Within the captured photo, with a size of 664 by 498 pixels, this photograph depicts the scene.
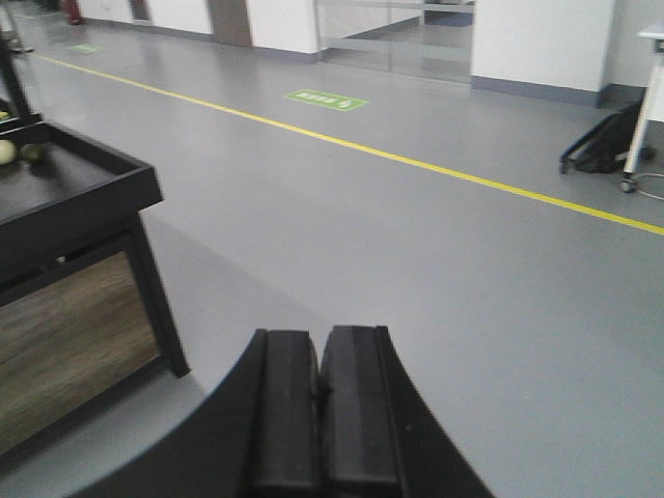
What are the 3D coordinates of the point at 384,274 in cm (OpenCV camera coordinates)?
(25.3, 19.2, 198.7)

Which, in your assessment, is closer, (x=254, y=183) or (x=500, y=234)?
(x=500, y=234)

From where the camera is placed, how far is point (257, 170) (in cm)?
294.3

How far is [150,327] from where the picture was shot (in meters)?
1.456

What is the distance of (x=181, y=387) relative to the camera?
1.556m

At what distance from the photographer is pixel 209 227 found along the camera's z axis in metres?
2.403

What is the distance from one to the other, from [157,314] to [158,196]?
38.3 cm

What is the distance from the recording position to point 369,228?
2.288 m

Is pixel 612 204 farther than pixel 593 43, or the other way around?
pixel 593 43

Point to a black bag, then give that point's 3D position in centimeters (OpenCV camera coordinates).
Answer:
[607, 140], at (138.1, -40.5, 247.2)

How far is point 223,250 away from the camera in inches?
87.23

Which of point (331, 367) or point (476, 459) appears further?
point (476, 459)

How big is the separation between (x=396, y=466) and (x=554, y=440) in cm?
146.3

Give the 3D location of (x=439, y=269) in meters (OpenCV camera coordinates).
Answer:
(0.467, 0.172, 1.991)

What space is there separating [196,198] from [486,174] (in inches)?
59.81

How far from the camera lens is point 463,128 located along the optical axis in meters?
3.267

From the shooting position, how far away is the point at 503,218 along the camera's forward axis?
2.289 meters

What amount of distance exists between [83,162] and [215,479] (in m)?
1.580
